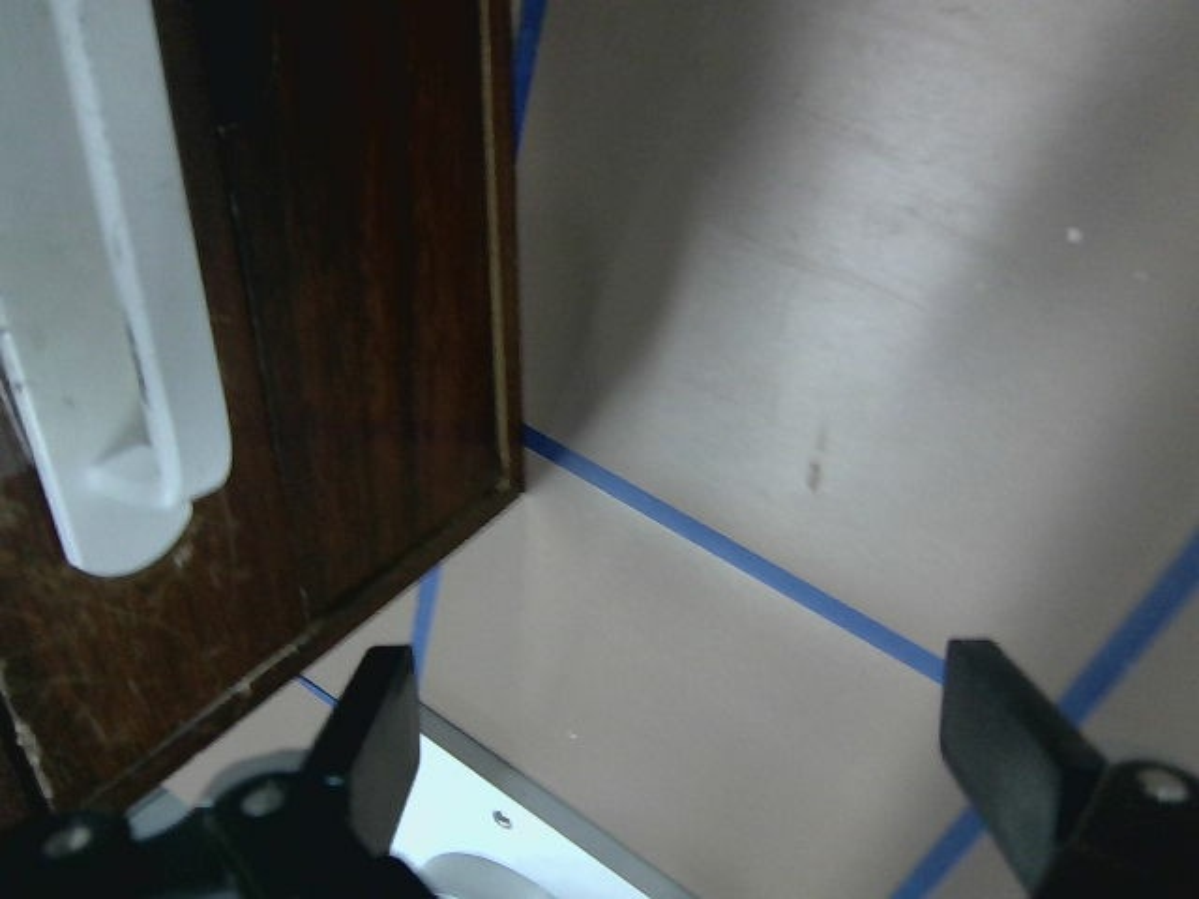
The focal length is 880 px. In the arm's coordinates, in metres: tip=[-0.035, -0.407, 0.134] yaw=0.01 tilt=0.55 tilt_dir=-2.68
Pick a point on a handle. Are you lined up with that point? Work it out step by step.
Handle: pixel (105, 338)
Where the gripper would land: (878, 401)
Gap right in the image ~ -0.114 m
Gap up in the image ~ 0.051 m
Image right, in the arm's axes = (cos(yaw), sin(yaw)) = (cos(0.01), sin(0.01)) = (1.000, 0.010)
Image up, in the arm's axes = (-sin(yaw), cos(yaw)) = (-0.010, 1.000)
Move = gap right * image right + gap up * image up = -0.114 * (1.000, 0.010) + 0.051 * (-0.010, 1.000) = (-0.115, 0.050) m
New position = tip + move = (-0.035, -0.407) + (-0.115, 0.050) = (-0.150, -0.357) m
Distance to move = sqrt((-0.115)**2 + 0.050**2) = 0.125 m
Lined up (within 0.02 m)? 0.125 >= 0.02, so no
